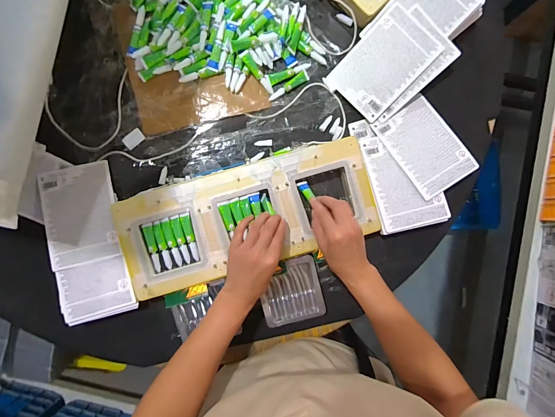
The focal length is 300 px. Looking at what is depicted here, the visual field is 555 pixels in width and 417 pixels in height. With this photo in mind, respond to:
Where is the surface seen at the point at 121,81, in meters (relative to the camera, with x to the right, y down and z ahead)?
(-0.274, -0.223, 0.531)

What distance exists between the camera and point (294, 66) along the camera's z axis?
53.9 cm

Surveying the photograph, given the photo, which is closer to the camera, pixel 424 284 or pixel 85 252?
pixel 85 252

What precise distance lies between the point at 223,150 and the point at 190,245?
0.178m

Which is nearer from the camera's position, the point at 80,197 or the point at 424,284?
the point at 80,197

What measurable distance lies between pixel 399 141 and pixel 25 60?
560mm

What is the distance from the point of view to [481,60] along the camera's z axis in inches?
22.12

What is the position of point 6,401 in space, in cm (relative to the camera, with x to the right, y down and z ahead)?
(-58.3, 41.3, 65.0)

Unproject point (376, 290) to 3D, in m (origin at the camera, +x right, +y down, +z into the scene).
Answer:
(0.147, 0.121, 0.448)

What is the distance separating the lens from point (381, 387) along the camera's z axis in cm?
34.2

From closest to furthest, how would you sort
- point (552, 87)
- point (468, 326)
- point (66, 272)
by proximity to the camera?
point (66, 272), point (552, 87), point (468, 326)

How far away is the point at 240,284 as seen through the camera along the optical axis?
436mm

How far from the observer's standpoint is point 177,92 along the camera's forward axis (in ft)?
1.743

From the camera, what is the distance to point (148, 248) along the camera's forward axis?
19.64 inches

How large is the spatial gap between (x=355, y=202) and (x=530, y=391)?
0.457m

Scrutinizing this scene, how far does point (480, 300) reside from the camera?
1280mm

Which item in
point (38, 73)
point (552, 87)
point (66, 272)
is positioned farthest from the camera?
point (552, 87)

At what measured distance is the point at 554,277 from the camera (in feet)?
1.692

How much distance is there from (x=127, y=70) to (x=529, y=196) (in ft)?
2.545

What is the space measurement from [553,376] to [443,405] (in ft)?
0.889

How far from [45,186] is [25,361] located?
0.420 meters

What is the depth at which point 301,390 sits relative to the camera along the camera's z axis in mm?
338

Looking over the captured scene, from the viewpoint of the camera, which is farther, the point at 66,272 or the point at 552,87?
the point at 552,87
